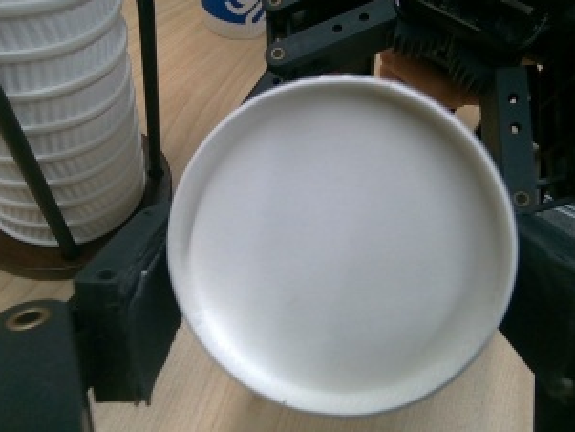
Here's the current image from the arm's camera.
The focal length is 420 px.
the white paper cup at pixel [344, 236] - width: 2.2 in
the white paper cup at pixel [344, 236] distance from lens: 2.8 in
